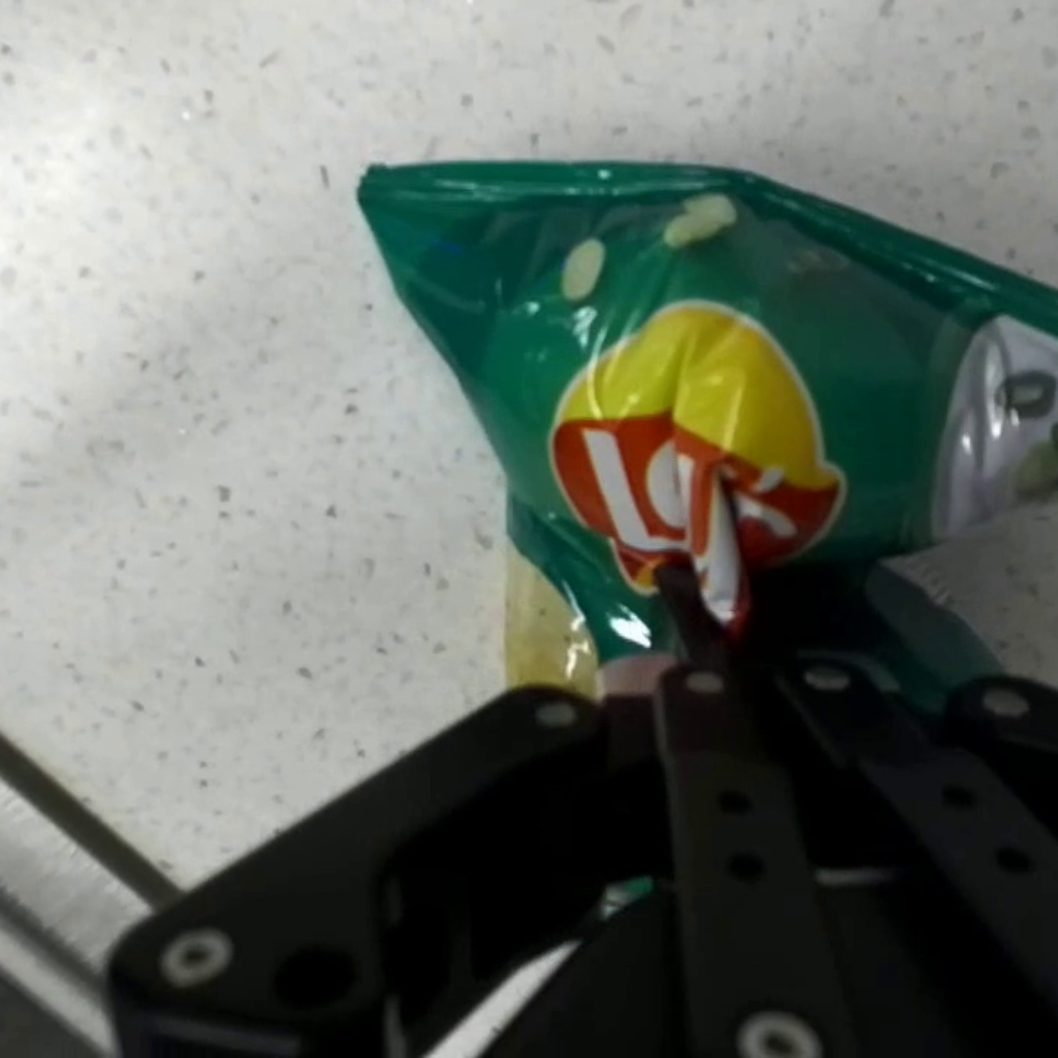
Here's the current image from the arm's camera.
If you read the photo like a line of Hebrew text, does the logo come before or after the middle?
before
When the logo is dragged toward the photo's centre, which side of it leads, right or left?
left
